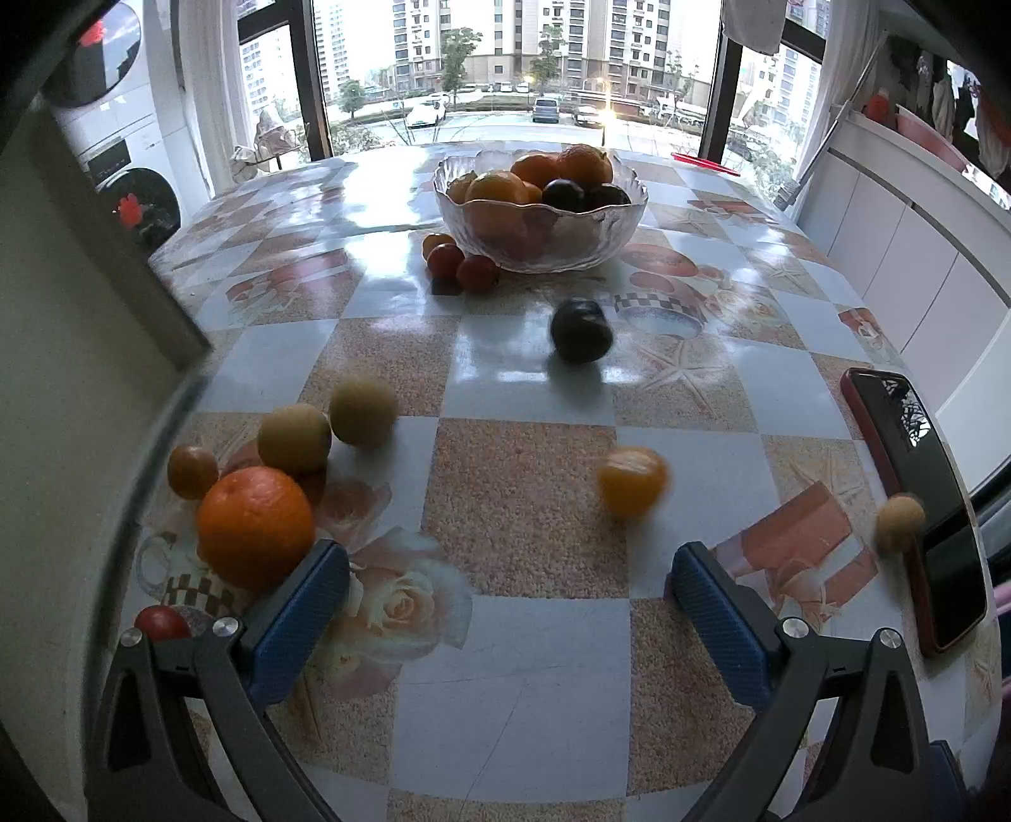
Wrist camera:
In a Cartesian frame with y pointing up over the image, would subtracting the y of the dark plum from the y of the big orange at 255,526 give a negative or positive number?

negative

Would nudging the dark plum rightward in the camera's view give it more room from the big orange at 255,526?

yes

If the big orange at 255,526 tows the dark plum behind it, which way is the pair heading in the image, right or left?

left

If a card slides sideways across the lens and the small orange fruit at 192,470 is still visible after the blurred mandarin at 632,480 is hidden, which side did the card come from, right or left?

right

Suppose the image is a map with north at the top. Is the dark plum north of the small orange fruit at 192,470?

yes

